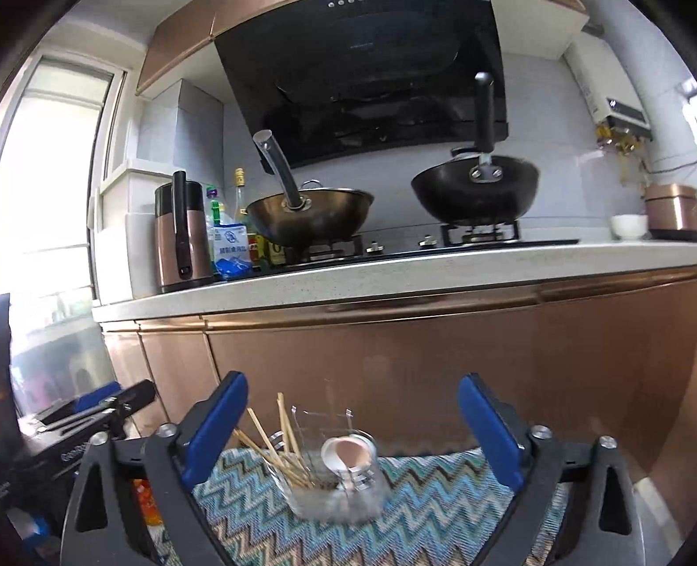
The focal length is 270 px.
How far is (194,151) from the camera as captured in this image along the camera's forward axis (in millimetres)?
830

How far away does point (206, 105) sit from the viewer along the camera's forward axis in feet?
2.826

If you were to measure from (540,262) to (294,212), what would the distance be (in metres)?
0.469

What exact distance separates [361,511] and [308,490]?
78 mm

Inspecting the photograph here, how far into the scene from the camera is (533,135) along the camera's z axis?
0.735 meters

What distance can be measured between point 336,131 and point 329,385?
795 mm

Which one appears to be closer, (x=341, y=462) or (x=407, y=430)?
(x=341, y=462)

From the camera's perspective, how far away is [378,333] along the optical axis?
37.8cm

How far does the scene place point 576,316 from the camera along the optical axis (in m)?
0.307

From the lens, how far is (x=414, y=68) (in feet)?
1.858

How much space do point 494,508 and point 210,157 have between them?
1.326m

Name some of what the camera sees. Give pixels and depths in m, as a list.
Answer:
- white spoon (347, 456): 0.276 m

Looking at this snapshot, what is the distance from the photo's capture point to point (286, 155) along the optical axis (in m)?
0.884

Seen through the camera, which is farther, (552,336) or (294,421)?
(294,421)

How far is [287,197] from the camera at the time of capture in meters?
0.507

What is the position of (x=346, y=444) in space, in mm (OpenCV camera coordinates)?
(-4, 186, 275)

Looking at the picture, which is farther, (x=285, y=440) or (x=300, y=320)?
(x=300, y=320)

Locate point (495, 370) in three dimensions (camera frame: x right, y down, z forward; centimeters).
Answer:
(22.0, 12.8, 34.8)
